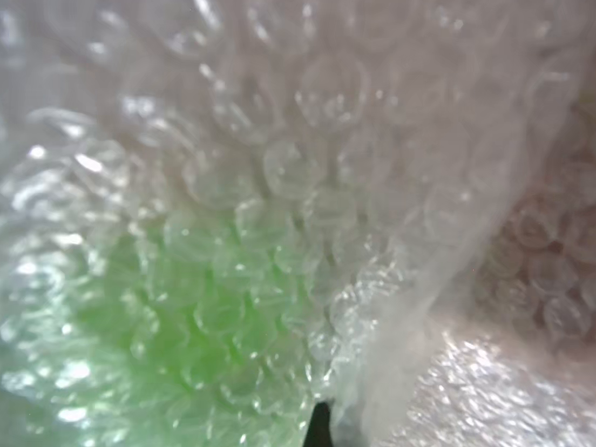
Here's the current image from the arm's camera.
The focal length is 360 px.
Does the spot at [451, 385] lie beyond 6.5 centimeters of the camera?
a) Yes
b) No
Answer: a
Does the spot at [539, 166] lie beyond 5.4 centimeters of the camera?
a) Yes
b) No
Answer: a
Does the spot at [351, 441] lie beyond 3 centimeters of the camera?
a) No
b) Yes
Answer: b
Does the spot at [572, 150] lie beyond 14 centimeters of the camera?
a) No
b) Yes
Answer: a
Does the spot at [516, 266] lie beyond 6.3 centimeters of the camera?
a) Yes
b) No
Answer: a
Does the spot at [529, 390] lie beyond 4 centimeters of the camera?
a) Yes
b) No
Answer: a
